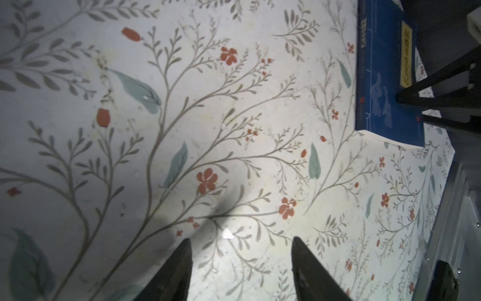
[INFO] fingertip-to-yellow title label displacement: Right by 24 cm, up by 12 cm, forward by 23 cm
[INFO] the book lateral displacement from the gripper axis: Right by 19 cm
[INFO] the book forward offset from fingertips along the gripper's axis: 14 cm
[INFO] TCP vertical move in camera frame for the book: Up
